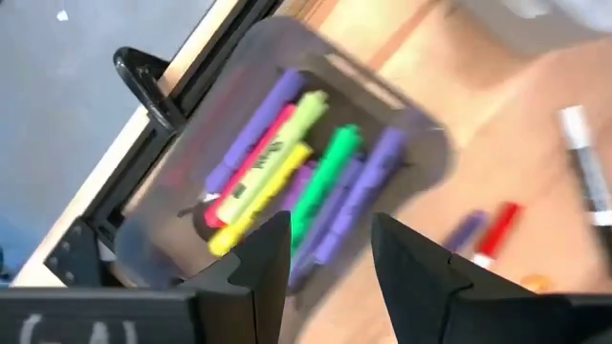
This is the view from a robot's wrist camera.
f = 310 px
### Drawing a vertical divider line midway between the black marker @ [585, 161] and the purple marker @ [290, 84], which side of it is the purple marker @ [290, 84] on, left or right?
Left

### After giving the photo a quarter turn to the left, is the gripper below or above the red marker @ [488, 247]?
Below

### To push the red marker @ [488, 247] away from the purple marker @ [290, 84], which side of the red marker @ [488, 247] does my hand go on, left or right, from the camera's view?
Left

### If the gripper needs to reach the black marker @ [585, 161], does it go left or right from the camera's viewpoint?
Right

